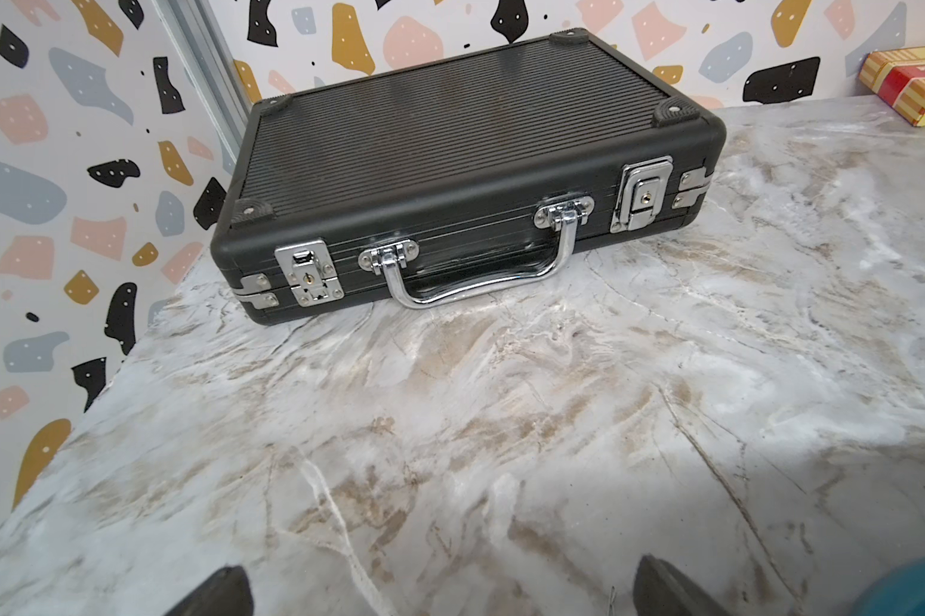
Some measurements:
- Determine if the end effector, advanced 0.4 metres along its pointing direction, would still be short of the black briefcase at pixel column 465, row 157.
- no
- What lateral and vertical jog brings the TCP onto the line toward the black briefcase at pixel column 465, row 157? No need to be exact.
- 0.01 metres to the right; 0.08 metres up
